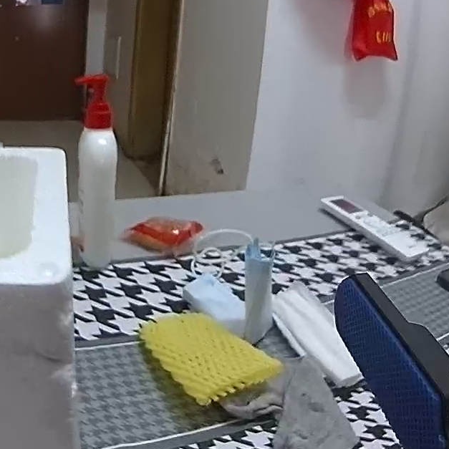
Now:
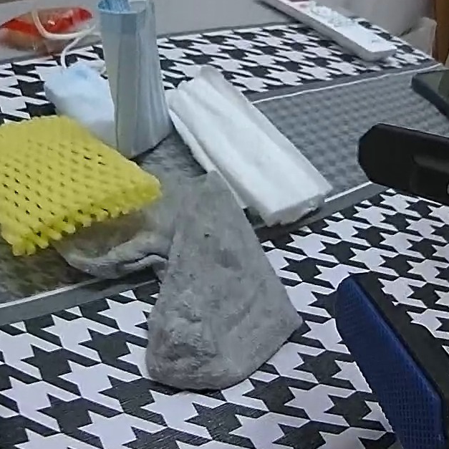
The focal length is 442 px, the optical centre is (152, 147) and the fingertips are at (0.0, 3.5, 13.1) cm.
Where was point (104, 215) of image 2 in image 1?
[250, 383]
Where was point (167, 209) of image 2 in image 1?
[279, 380]
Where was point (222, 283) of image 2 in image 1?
[313, 421]
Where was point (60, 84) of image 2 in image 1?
[195, 288]
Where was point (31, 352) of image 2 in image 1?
out of view
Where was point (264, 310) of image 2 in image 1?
[338, 435]
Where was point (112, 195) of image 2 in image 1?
[255, 372]
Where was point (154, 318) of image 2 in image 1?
[276, 440]
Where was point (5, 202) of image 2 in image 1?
[187, 373]
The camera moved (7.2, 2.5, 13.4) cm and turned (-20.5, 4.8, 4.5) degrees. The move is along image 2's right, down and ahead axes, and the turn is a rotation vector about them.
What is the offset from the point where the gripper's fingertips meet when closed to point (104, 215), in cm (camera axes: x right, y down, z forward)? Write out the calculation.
Match in image 1: (250, 383)
Lens distortion: too large to triangulate
Depth ≈ 18.1 cm
Right of the camera = (x - centre x) · depth / focal length = (104 - 152) · 18.1 / 442 = -2.0 cm
Down from the camera = (y - centre y) · depth / focal length = (215 - 147) · 18.1 / 442 = 2.8 cm
Offset = (right, down, depth) - fingertips = (-2.0, 2.8, 18.1) - (0.0, 3.5, 13.1) = (-2.0, -0.7, 5.0) cm
Between the fingers? no
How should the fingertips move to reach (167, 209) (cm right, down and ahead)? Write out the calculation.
Match in image 1: (279, 380)
Lens distortion: too large to triangulate
Depth ≈ 21.8 cm
Right of the camera = (x - centre x) · depth / focal length = (167 - 152) · 21.8 / 442 = 0.7 cm
Down from the camera = (y - centre y) · depth / focal length = (209 - 147) · 21.8 / 442 = 3.1 cm
Offset = (right, down, depth) - fingertips = (0.7, 3.1, 21.8) - (0.0, 3.5, 13.1) = (0.7, -0.4, 8.7) cm
Between the fingers? no
